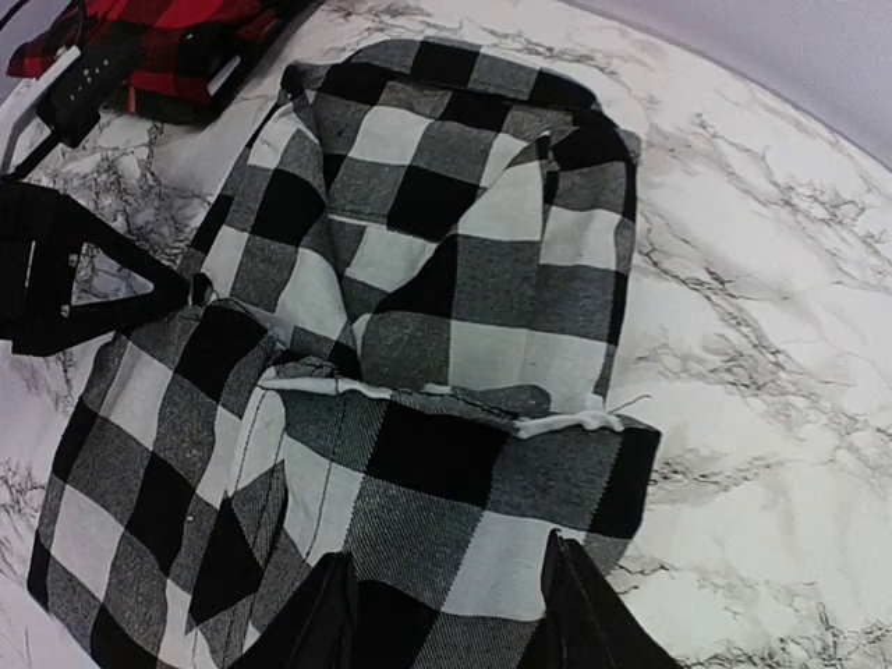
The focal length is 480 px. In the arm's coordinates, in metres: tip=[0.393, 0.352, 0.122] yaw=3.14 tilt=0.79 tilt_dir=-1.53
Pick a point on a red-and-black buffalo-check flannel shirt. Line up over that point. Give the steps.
Red-and-black buffalo-check flannel shirt: at (190, 38)
Going straight down, the gripper lands at: (446, 546)
Offset right in the image: about -0.151 m
Offset up in the image: about 0.267 m
Image right, in the arm's axes = (cos(yaw), sin(yaw)) = (cos(3.14), sin(3.14)) = (-1.000, 0.002)
Image up, in the arm's axes = (-sin(yaw), cos(yaw)) = (-0.002, -1.000)
Move = offset right * image right + offset up * image up = -0.151 * (-1.000, 0.002) + 0.267 * (-0.002, -1.000) = (0.150, -0.267) m
Goal = tip + move = (0.393, 0.352) + (0.150, -0.267) = (0.543, 0.085) m
Length of the move = sqrt(0.150^2 + (-0.267)^2) = 0.306 m
Already lined up (within 0.02 m)? 0.306 >= 0.02, so no
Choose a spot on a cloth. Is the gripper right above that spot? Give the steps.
Cloth: at (413, 243)
Going straight down, the gripper lands at: (446, 546)
Offset right in the image: about -0.015 m
Offset up in the image: about 0.140 m
Image right, in the arm's axes = (cos(yaw), sin(yaw)) = (cos(3.14), sin(3.14)) = (-1.000, 0.002)
Image up, in the arm's axes = (-sin(yaw), cos(yaw)) = (-0.002, -1.000)
Move = offset right * image right + offset up * image up = -0.015 * (-1.000, 0.002) + 0.140 * (-0.002, -1.000) = (0.015, -0.140) m
Goal = tip + move = (0.393, 0.352) + (0.015, -0.140) = (0.408, 0.212) m
Length of the move = sqrt(0.015^2 + (-0.140)^2) = 0.141 m
Lined up (within 0.02 m)? 0.141 >= 0.02, so no
